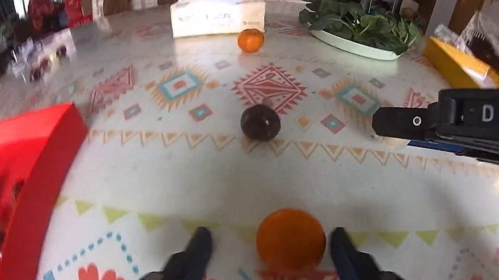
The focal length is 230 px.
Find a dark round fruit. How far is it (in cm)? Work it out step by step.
Position in the image: (260, 122)
Edges: (240, 119), (281, 125)
Span in pixels = √((281 − 240)² + (125 − 119)²) = 41 px
Physical span ≈ 2.9 cm
Depth = focal length × physical span / span in pixels = 230 × 2.9 / 41 = 16.3 cm
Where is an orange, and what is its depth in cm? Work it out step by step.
Position in the image: (290, 239)
Edges: (256, 234), (324, 248)
Span in pixels = √((324 − 256)² + (248 − 234)²) = 69 px
Physical span ≈ 3.3 cm
Depth = focal length × physical span / span in pixels = 230 × 3.3 / 69 = 11.0 cm
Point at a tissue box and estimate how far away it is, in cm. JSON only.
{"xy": [219, 12], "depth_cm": 27.0}
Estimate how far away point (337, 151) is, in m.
0.17
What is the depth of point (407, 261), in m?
0.12
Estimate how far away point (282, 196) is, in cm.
14.7
